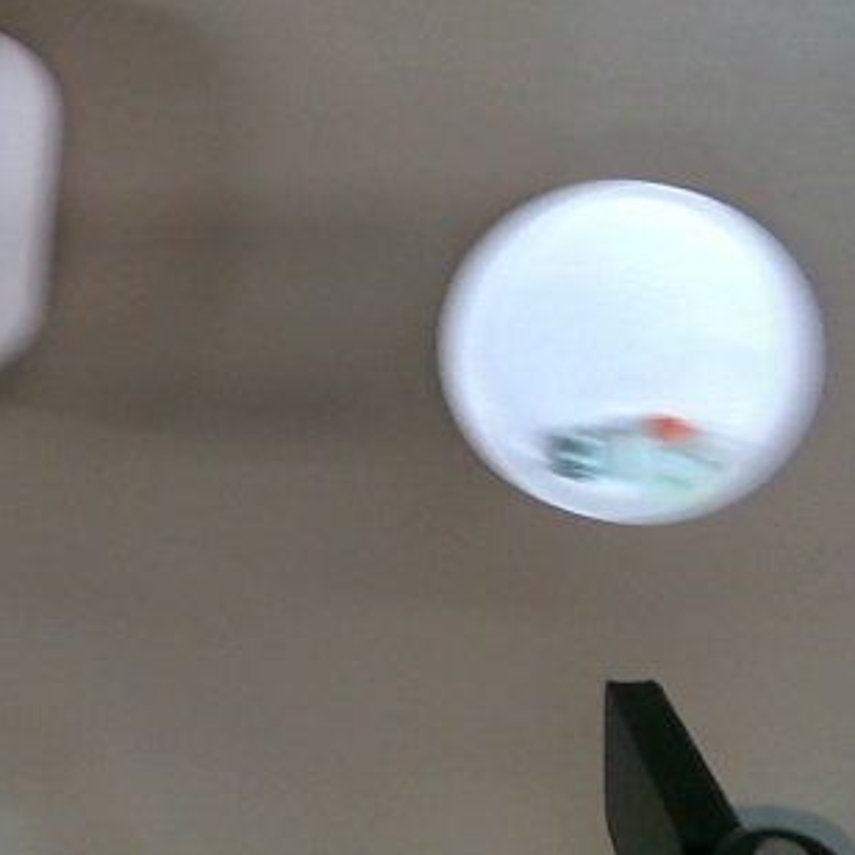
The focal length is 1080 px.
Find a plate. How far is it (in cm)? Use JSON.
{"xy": [631, 292], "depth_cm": 56.9}
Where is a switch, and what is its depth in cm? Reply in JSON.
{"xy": [625, 451], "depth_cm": 56.3}
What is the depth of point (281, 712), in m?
0.671
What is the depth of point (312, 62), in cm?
58.4
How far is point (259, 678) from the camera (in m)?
0.668
